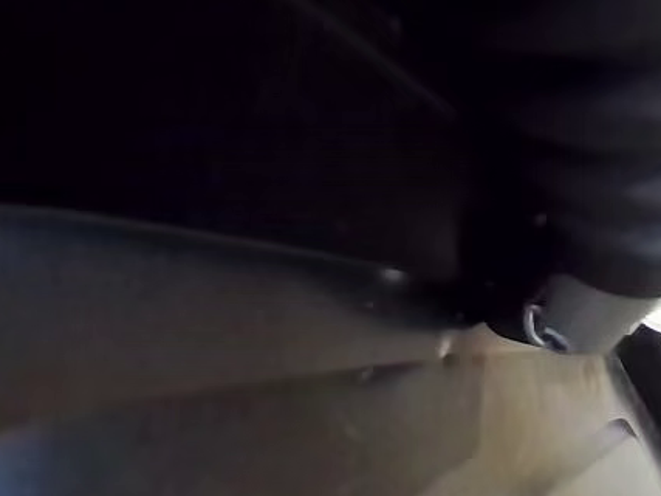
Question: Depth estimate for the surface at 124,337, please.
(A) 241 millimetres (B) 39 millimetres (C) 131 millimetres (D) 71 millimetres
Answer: (D)

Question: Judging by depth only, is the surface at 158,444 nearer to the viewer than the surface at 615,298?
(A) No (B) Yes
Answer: (B)

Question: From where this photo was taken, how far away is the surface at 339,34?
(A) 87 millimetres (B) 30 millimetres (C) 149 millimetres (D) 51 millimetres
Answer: (A)

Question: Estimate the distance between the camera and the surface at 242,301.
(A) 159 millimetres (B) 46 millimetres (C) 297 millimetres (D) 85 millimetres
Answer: (D)

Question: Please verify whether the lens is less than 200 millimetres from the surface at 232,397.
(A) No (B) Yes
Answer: (B)

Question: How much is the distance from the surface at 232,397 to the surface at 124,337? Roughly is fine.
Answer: 22 millimetres

